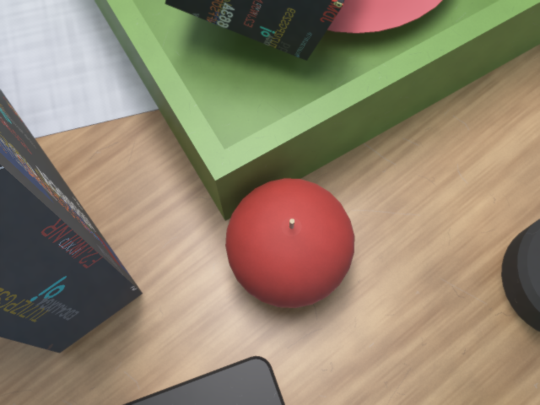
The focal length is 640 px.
- Assess if the point at (389, 12) is at a larger distance from the camera than the point at (113, 5). True or false?
- true
- Please compute the straight-line distance between the point at (240, 114) and the point at (247, 375). Roughly is fine.
- 7 inches
- does the point at (212, 217) exceed 10 inches in distance from the camera
True or false?
- true
- If I'm looking through this camera, how far away is the point at (240, 114)? Roughly is fine.
- 17 inches
- Based on this photo, what's the distance between the point at (212, 217) and the point at (113, 5)? Roughly is fine.
- 5 inches
- Tell me the distance from the viewpoint to the point at (272, 53). Roughly is fine.
- 17 inches
- How far is the point at (313, 180) from where the picture was taken? Roughly is fine.
- 16 inches
